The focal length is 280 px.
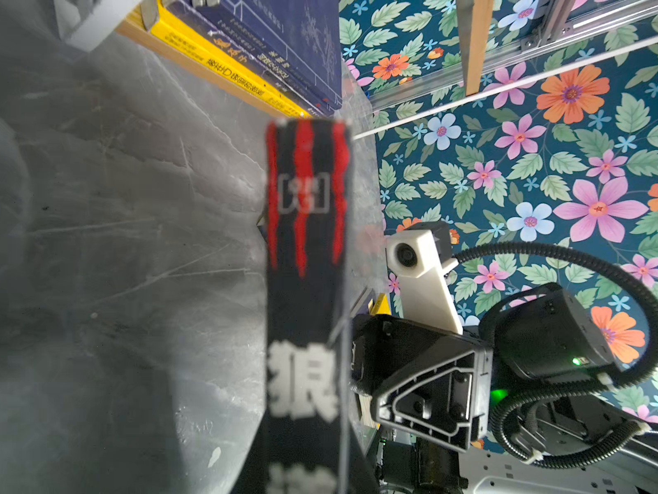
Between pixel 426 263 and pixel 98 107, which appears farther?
pixel 426 263

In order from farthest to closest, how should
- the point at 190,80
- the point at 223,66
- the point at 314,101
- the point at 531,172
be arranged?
the point at 531,172 > the point at 314,101 > the point at 190,80 > the point at 223,66

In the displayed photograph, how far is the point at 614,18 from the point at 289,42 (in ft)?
2.614

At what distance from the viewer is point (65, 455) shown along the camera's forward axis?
0.404 ft

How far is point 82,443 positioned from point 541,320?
31.2 cm

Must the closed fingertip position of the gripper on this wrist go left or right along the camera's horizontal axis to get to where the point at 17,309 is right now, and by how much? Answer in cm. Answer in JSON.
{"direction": "left", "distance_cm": 13.3}

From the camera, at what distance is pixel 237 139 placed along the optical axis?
0.854 feet

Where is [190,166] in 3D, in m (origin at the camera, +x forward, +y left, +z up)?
(0.207, 0.109, 0.058)

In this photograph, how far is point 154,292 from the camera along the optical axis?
6.75 inches

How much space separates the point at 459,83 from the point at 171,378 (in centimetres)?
87.2

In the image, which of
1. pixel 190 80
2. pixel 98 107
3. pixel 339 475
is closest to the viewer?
pixel 339 475

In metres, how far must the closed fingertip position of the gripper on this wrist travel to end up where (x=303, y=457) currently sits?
0.042

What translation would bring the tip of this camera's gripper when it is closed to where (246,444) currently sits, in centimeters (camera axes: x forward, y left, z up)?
(13.9, 6.3, -10.8)

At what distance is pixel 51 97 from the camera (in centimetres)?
13.2

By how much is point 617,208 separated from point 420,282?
687mm

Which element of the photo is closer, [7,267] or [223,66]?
[7,267]

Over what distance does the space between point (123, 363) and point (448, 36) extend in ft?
2.607

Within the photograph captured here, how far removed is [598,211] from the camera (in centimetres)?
65.3

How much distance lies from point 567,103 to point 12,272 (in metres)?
0.933

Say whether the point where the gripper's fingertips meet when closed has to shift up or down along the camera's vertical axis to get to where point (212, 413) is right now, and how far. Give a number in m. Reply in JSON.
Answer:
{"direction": "down", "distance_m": 0.067}

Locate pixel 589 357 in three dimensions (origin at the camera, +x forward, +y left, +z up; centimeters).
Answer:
(21.3, -18.6, -7.4)

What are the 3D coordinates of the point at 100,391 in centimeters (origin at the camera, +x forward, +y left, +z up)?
(13.9, 12.5, -7.3)

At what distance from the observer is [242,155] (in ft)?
0.868

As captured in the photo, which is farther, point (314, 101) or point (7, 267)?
point (314, 101)

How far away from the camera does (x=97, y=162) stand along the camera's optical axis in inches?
5.86

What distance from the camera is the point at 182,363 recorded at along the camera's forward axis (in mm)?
185

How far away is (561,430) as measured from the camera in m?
0.263
